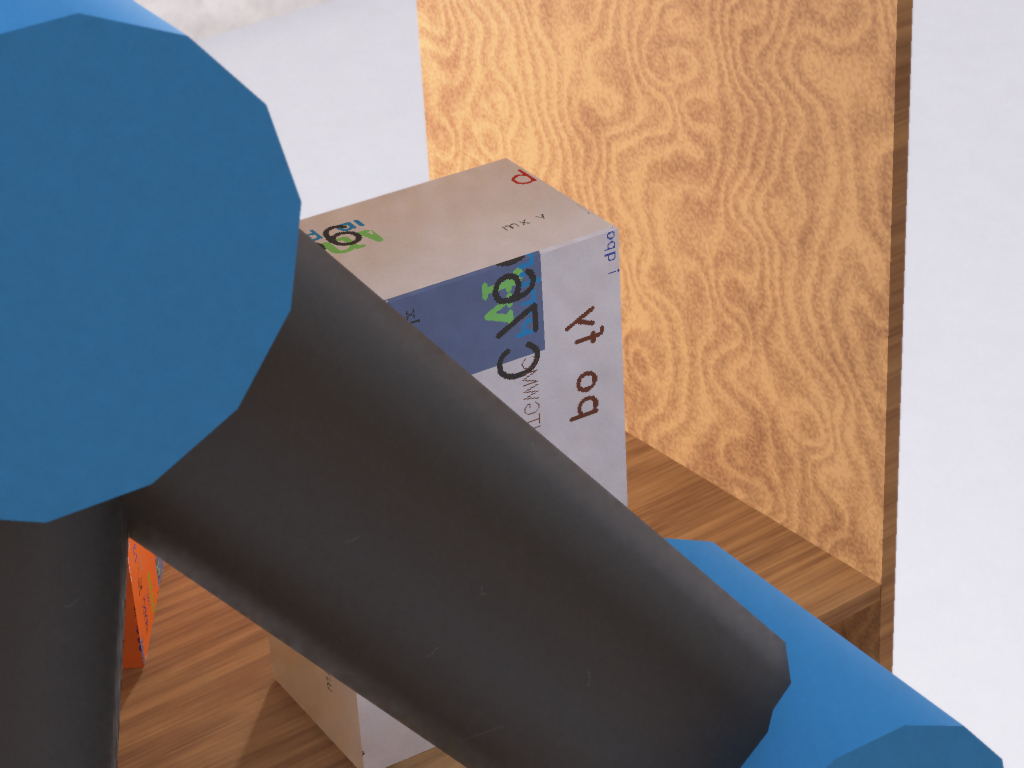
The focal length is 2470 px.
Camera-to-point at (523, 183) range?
Approximately 72.2 centimeters.
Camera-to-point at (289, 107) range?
Approximately 427.5 centimeters.
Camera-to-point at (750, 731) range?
Approximately 52.5 centimeters.
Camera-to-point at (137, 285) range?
Approximately 39.0 centimeters.
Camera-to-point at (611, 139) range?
Approximately 83.9 centimeters.
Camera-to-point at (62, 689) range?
Approximately 43.2 centimeters.
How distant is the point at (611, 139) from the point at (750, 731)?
It's about 35.2 centimeters.
